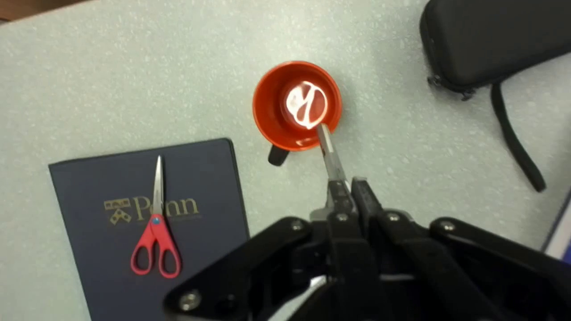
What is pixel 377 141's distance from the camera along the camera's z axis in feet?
1.288

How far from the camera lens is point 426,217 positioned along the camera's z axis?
0.400 m

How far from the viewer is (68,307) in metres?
0.546

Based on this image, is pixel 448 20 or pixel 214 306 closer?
pixel 214 306

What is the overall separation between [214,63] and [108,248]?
1.001 feet

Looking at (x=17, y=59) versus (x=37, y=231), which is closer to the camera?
(x=17, y=59)

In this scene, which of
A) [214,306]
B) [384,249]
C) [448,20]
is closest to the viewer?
[214,306]

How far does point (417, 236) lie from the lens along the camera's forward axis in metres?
0.112

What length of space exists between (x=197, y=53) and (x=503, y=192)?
40.4 cm

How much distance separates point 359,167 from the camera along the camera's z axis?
0.403 meters

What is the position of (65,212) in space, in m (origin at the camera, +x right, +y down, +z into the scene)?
(-0.316, 0.074, 0.467)

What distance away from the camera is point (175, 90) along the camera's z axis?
433mm

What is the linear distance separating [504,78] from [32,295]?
2.461 ft

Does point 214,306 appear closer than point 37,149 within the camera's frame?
Yes

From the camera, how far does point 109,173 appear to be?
452mm

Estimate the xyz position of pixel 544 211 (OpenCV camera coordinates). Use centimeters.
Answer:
(29.5, 5.8, 37.5)

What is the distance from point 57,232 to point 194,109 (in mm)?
314

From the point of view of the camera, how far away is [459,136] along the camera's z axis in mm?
374

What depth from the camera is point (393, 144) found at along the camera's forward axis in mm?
389

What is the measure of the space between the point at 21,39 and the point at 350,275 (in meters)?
0.577

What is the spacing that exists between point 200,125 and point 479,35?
331 mm

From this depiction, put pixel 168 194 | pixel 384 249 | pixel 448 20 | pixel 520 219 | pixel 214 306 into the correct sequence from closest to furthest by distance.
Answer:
pixel 214 306 → pixel 384 249 → pixel 448 20 → pixel 520 219 → pixel 168 194

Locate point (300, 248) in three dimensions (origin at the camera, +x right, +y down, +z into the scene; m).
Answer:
(0.005, 0.031, 0.116)
